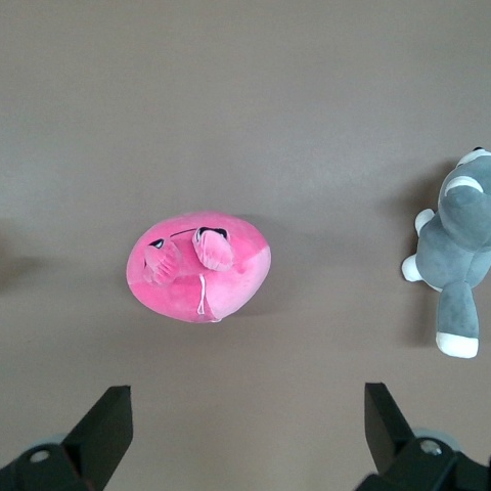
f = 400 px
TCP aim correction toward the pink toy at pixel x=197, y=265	7.4 cm left / 0.6 cm up.
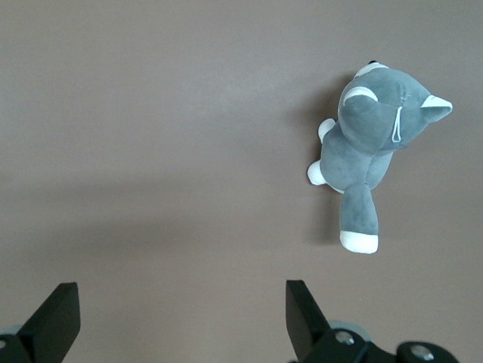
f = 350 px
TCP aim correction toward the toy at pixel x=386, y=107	24.2 cm right / 9.1 cm up.
